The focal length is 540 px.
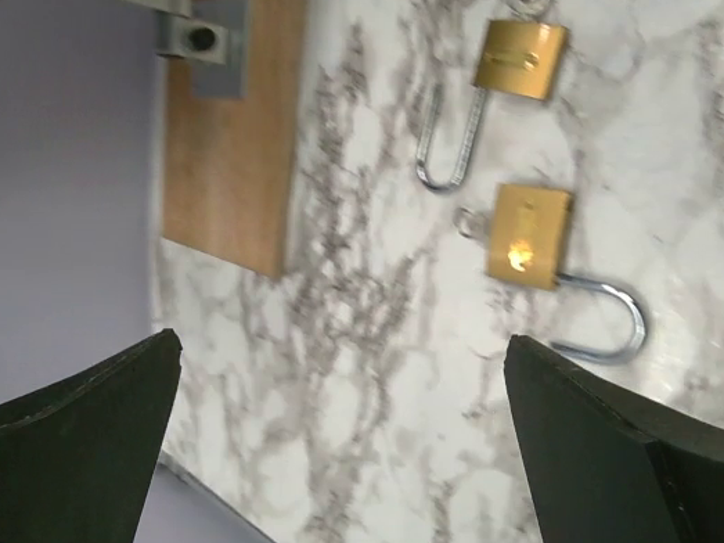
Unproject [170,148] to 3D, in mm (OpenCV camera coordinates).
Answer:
(-227, -146, 647)

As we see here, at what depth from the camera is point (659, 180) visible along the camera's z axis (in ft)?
1.063

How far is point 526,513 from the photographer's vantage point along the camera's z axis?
15.86 inches

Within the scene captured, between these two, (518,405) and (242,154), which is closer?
(518,405)

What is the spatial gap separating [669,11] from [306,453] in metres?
0.483

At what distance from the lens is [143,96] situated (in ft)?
2.237

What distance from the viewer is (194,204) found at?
2.053ft

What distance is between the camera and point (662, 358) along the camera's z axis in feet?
1.091

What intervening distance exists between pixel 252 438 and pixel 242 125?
1.135 feet

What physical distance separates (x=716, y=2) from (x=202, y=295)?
558 millimetres

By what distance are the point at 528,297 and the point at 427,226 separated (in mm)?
99

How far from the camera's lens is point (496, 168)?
0.392 m

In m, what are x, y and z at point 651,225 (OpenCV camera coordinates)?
(0.177, -0.028, 0.330)

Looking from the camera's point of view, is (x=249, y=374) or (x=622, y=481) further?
(x=249, y=374)

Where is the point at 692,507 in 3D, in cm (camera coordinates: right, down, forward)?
(4.0, 2.9, 6.5)

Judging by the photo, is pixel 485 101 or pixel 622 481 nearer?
pixel 622 481

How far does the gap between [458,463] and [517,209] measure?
0.694 feet

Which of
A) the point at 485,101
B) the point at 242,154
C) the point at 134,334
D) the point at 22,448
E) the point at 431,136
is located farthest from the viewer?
the point at 134,334

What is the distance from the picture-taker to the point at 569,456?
4.07 inches

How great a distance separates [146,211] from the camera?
0.717m

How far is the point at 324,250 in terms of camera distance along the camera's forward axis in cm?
51.3

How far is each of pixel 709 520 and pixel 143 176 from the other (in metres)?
0.736

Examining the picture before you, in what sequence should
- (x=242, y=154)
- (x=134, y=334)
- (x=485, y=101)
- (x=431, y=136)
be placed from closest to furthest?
(x=485, y=101), (x=431, y=136), (x=242, y=154), (x=134, y=334)
